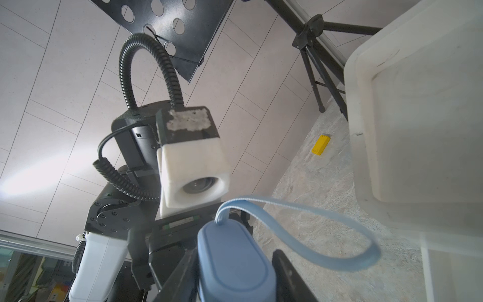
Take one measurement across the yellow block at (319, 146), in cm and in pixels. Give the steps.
Real size ≈ 6.5 cm
Edge pixels: (315, 153), (326, 136)
Size in the image = √((326 − 315)² + (153 − 136)²) = 20 px
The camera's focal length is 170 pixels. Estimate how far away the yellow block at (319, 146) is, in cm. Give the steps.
Distance from the camera = focal length × real size ÷ size in the image = 170 × 6.5 ÷ 20 = 55.2 cm
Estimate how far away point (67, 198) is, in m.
0.566
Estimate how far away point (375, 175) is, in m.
0.176
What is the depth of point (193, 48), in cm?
32.3
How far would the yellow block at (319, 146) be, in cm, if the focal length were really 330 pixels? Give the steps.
Distance from the camera = focal length × real size ÷ size in the image = 330 × 6.5 ÷ 20 = 107.2 cm
